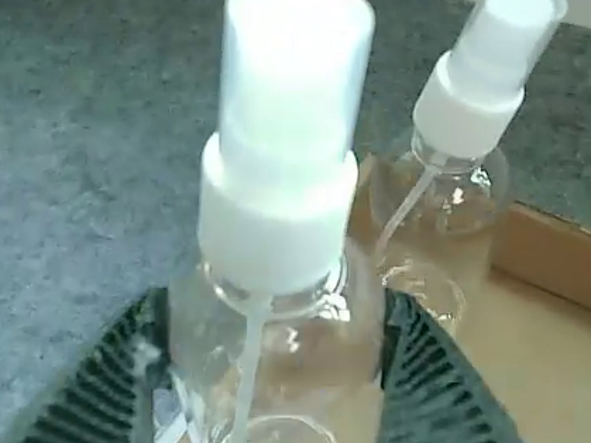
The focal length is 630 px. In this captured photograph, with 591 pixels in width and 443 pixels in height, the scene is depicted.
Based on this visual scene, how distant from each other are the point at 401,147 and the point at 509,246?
8.6cm

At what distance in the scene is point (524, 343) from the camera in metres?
0.242

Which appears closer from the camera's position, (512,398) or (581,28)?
(512,398)

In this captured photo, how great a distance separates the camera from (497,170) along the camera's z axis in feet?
0.591

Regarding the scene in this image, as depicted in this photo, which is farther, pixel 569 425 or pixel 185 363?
pixel 569 425

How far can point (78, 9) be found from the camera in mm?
369

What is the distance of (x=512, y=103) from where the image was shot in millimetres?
147

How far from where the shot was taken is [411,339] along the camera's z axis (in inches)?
4.31

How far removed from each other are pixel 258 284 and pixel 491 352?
163 mm

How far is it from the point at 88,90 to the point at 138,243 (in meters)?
0.103

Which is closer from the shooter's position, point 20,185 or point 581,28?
point 20,185

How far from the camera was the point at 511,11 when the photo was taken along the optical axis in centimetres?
13.1

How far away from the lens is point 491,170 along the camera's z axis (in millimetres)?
178

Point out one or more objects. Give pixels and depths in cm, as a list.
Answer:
- capped bottle (281, 202): 9.3 cm

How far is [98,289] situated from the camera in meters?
0.269

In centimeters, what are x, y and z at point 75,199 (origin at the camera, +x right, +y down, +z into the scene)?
(-10.2, -1.0, 29.5)

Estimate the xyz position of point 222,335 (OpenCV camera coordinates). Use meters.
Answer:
(-0.013, 0.020, 0.111)

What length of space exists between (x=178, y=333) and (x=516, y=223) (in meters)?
0.156
